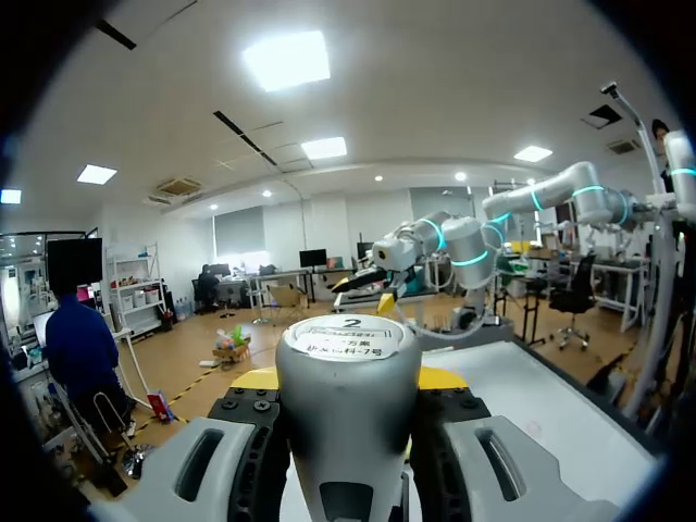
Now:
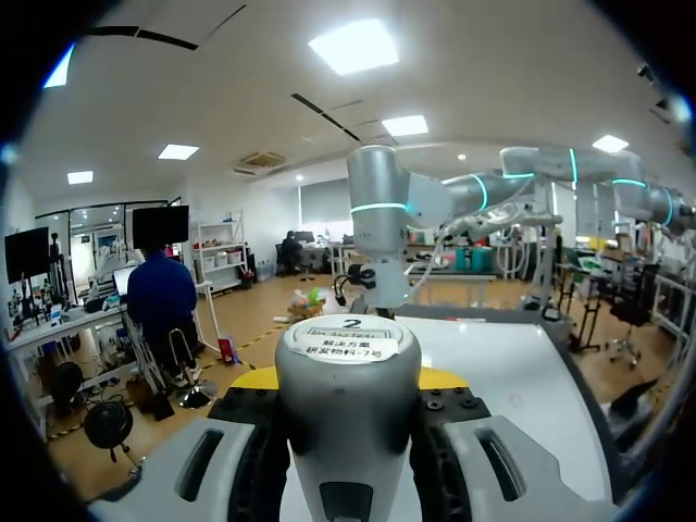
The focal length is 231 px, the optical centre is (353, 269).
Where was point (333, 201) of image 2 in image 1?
[247, 231]
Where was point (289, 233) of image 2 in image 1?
[205, 267]
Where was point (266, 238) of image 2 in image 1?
[183, 274]
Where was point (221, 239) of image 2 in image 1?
[137, 277]
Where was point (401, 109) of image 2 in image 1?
[322, 130]
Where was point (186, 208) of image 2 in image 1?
[100, 241]
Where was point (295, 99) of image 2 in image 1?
[217, 118]
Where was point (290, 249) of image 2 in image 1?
[207, 284]
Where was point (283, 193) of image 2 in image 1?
[197, 223]
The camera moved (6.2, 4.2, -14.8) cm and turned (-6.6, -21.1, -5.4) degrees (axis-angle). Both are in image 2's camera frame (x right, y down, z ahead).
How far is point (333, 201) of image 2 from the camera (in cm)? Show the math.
Match in image 1: (247, 231)
Lens distortion: too large to triangulate
Estimated depth ≈ 544.1 cm
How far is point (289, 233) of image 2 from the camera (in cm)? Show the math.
Match in image 1: (205, 267)
Lens distortion: too large to triangulate
Estimated depth ≈ 562.0 cm
